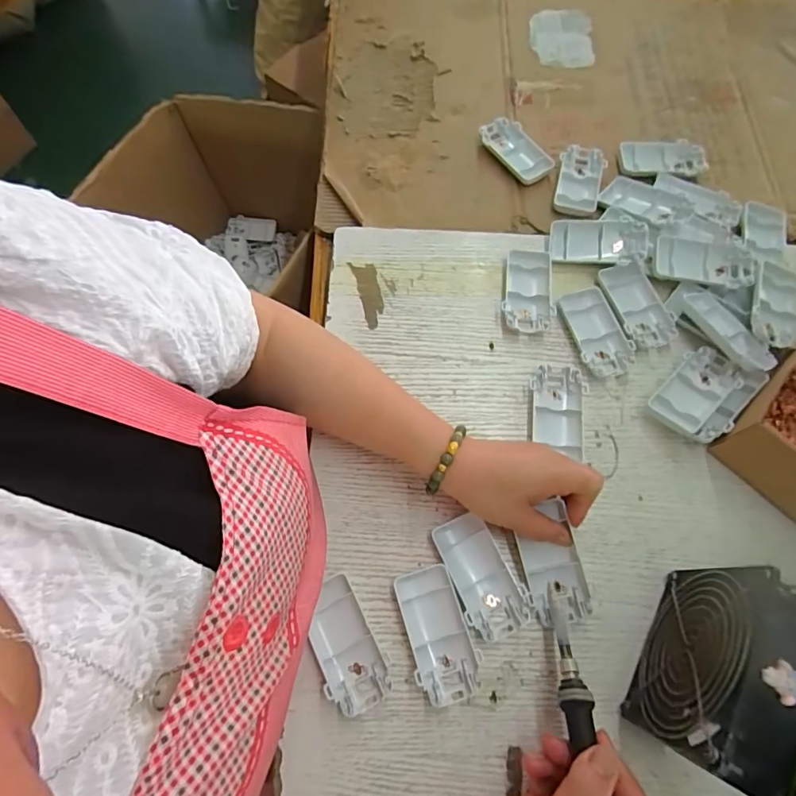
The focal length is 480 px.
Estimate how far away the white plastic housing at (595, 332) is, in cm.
46.8
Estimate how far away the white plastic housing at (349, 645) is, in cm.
37.3
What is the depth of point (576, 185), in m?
0.533
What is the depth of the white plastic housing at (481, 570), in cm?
38.9
